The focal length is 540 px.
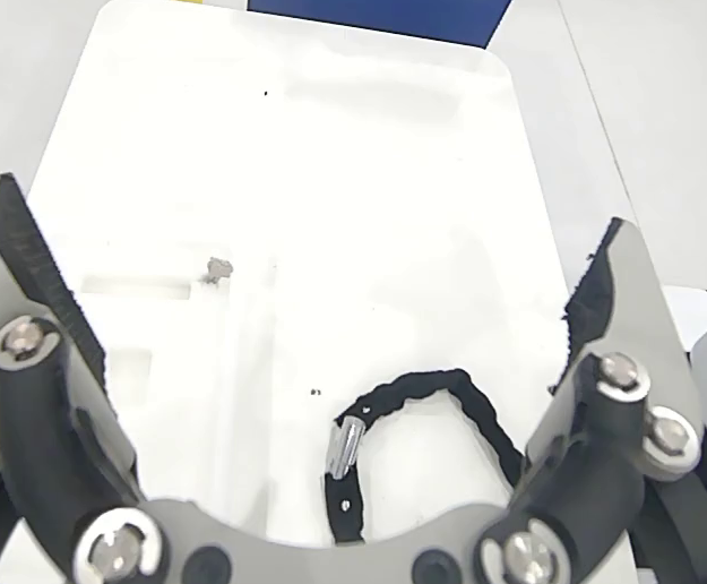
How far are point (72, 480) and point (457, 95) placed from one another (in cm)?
75.3

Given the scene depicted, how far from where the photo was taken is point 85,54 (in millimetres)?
621

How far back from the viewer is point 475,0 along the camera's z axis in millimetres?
770

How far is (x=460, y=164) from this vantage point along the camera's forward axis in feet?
2.25

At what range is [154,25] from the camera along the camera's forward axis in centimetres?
66.9

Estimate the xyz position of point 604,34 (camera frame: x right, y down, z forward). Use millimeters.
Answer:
(965, -969, 1951)

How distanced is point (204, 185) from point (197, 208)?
1.27 inches

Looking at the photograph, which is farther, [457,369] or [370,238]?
[370,238]

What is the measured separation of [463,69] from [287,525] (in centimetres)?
63.0

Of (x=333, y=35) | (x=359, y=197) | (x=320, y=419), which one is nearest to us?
(x=320, y=419)

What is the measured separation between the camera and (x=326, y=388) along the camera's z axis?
0.53 m

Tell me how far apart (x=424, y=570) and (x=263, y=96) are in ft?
2.20

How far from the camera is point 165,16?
68.0cm

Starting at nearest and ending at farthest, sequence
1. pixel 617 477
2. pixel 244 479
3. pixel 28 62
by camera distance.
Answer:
pixel 617 477, pixel 244 479, pixel 28 62

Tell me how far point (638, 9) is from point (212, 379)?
2387 mm

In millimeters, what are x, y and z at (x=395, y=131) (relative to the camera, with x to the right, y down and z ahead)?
(55, -206, 684)

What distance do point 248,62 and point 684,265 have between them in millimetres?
1405

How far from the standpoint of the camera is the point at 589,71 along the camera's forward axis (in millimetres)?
1832

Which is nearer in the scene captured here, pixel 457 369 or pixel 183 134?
pixel 457 369

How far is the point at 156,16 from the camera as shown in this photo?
2.219ft

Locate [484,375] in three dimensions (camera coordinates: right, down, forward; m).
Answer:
(0.131, 0.082, 0.571)

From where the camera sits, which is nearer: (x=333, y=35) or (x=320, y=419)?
(x=320, y=419)

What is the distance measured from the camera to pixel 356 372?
540mm
